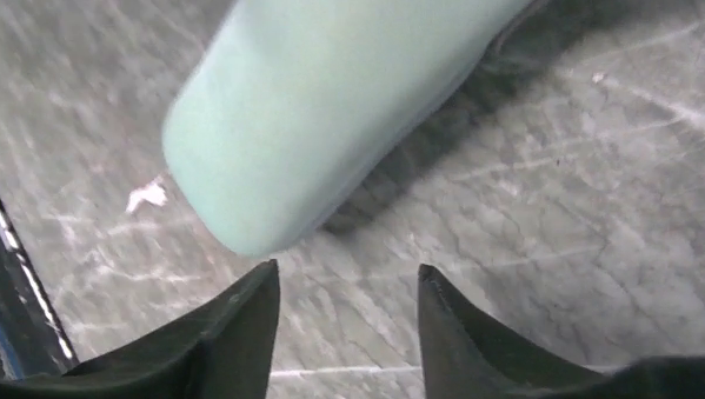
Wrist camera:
does the camera sit more than 500 mm from the spot at pixel (75, 138)
No.
Does the spot at pixel (400, 276) fall at a range of less than 90 mm from the camera?
No.
Estimate how far from the lens the spot at pixel (107, 381) is. Answer in millimetres.
About 65 mm.
which one is more distant the spot at pixel (423, 15) or the spot at pixel (590, 332)
The spot at pixel (590, 332).
Camera-wise, the spot at pixel (298, 138) or the spot at pixel (505, 250), which is closer?
The spot at pixel (298, 138).
Please determine how far apart the spot at pixel (423, 15) and the spot at pixel (107, 381) are. Answer in millimetres.
About 108 mm.
